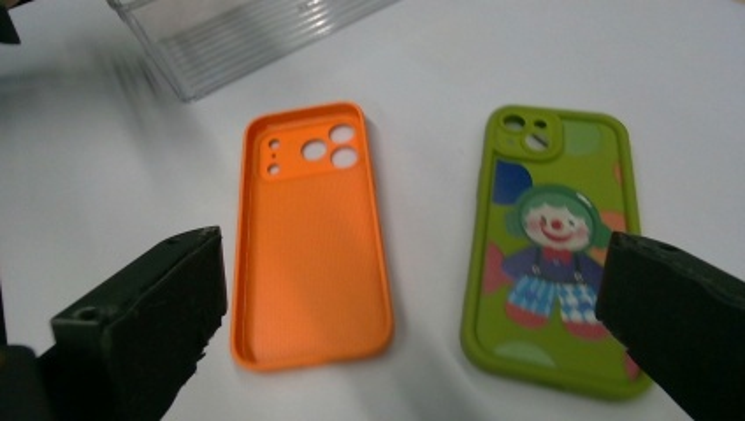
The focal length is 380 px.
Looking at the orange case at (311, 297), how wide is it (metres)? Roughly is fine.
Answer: 0.08m
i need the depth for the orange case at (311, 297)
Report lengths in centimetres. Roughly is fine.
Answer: 19cm
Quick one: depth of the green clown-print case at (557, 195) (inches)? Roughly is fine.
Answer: 8in
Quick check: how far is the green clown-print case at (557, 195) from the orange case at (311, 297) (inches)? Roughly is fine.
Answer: 5in
